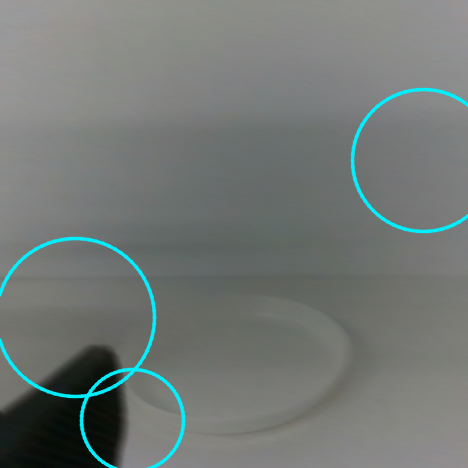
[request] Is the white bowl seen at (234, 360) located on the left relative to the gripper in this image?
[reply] yes
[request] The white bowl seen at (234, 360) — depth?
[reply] 49.9 centimetres
